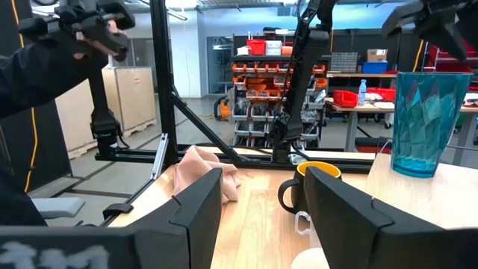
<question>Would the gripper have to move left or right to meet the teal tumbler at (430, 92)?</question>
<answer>Right</answer>
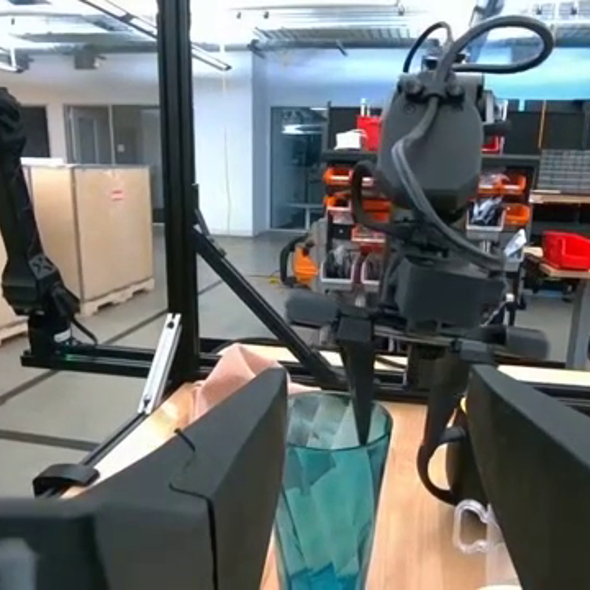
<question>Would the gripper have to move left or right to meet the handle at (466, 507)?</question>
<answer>Right</answer>
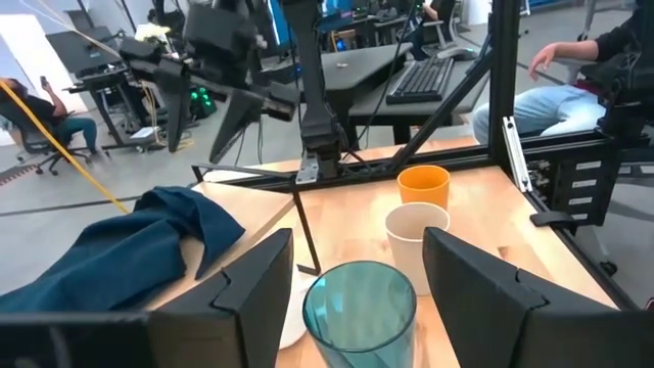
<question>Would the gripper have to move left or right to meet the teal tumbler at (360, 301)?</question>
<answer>Right</answer>
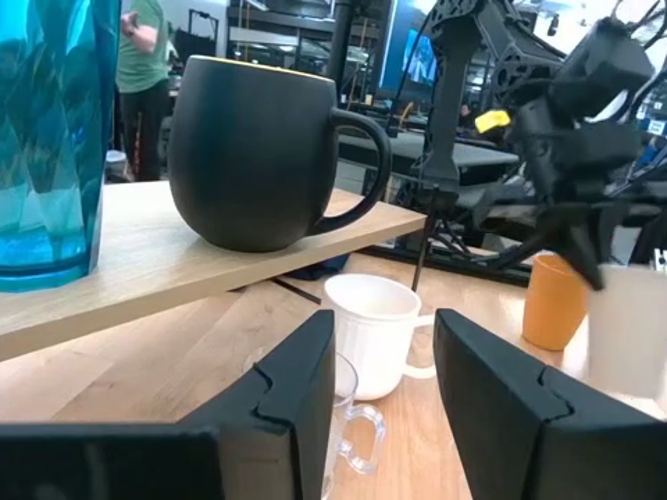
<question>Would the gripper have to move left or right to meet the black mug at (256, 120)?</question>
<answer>Left</answer>
